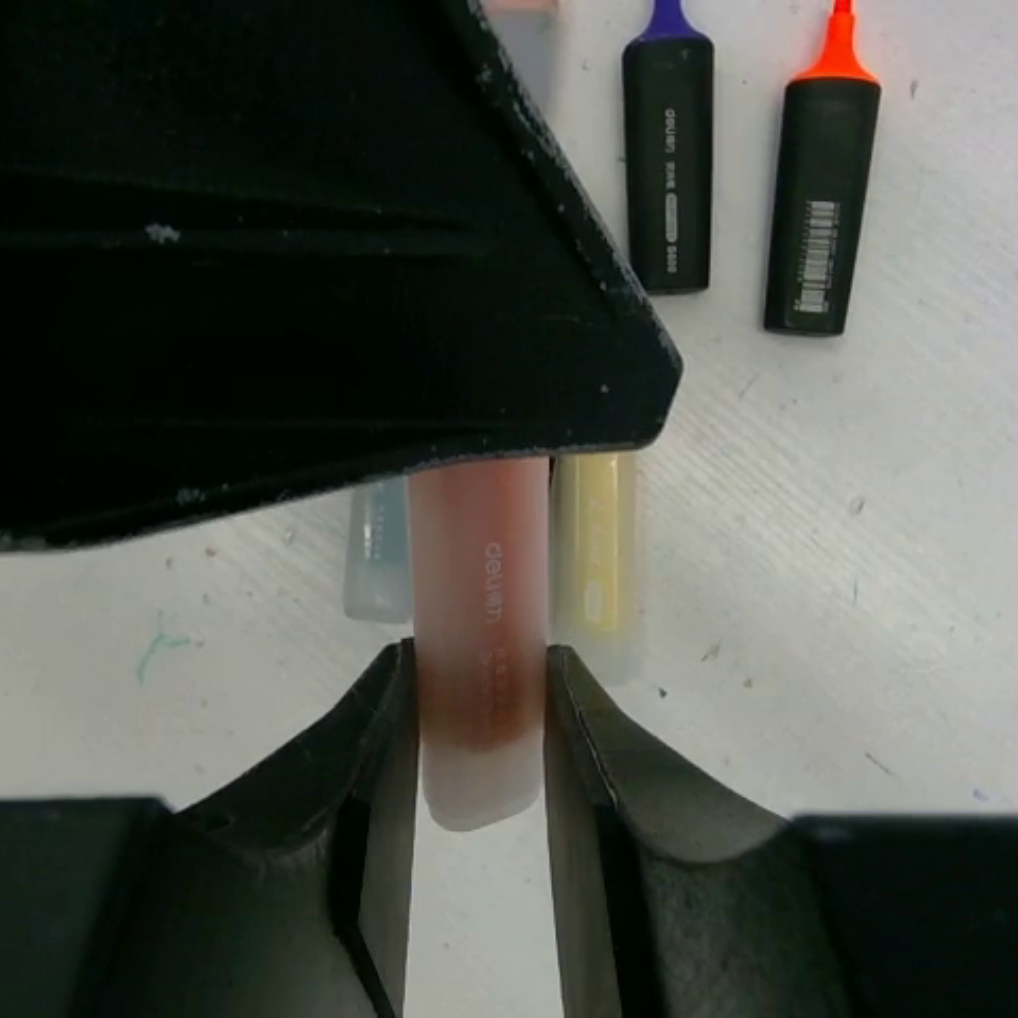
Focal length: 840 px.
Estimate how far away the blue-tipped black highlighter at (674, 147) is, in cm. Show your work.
Actual span: about 2.5 cm
Edge pixels: (626, 147), (711, 147)
Span in pixels = 711 - 626 = 85 px
Depth = focal length * actual span / span in pixels = 840 * 2.5 / 85 = 24.7 cm
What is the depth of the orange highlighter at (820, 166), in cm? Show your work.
Actual span: about 2.6 cm
Edge pixels: (780, 161), (868, 174)
Span in pixels = sqrt((868 - 780)^2 + (174 - 161)^2) = 89 px
Depth = focal length * actual span / span in pixels = 840 * 2.6 / 89 = 24.5 cm
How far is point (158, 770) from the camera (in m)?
0.292
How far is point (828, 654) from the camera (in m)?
0.264
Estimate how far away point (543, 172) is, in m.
0.076
